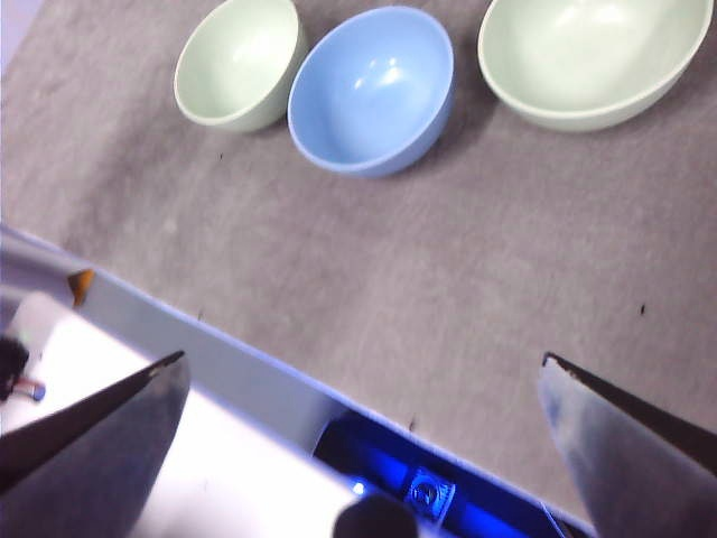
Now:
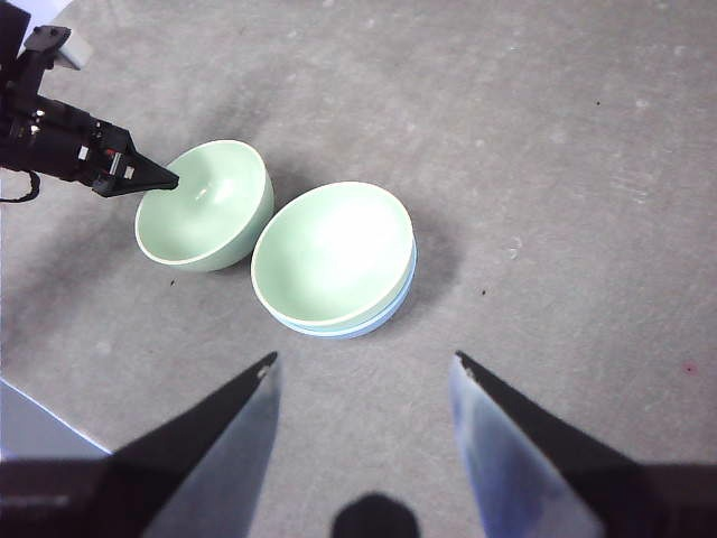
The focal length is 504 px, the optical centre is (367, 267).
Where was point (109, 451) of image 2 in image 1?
[186, 315]
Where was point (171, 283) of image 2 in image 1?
[220, 156]
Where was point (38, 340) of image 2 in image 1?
[116, 227]
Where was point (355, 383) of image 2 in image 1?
[404, 225]
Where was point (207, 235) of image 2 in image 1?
[247, 102]
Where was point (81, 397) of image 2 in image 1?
[157, 272]
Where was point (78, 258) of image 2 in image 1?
[139, 148]
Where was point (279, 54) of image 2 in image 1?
out of view
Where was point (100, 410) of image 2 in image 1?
[174, 281]
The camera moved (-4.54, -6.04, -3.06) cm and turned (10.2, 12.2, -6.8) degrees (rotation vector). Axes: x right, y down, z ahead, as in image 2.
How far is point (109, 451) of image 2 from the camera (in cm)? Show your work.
Match in image 1: (186, 315)
Lens distortion: small
With the camera's turn undone = (186, 315) rotated by (-10.2, -12.2, 6.8) degrees = (33, 387)
Parallax in x = 33 − 109 = -76 px
Pixels from centre = 33 − 367 = -334 px
Depth = (focal length × move right − pixels from centre × move ahead) / parallax = (504 × (-4.54) − (-334) × (-3.06)) / (-76) = (-2288.16 − 1022.04) / (-76) = -3310.2 / (-76) = 43.6 cm
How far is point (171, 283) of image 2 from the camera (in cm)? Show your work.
Match in image 1: (220, 156)
Lens distortion: small
With the camera's turn undone = (220, 156) rotated by (-10.2, -12.2, 6.8) degrees = (110, 218)
Parallax in y = 218 − 283 = -65 px
Pixels from centre = 218 − 267 = -49 px
Depth = (focal length × move down − pixels from centre × move ahead) / parallax = (504 × (-6.04) − (-49) × (-3.06)) / (-65) = (-3044.16 − 149.94) / (-65) = -3194.1 / (-65) = 49.1 cm
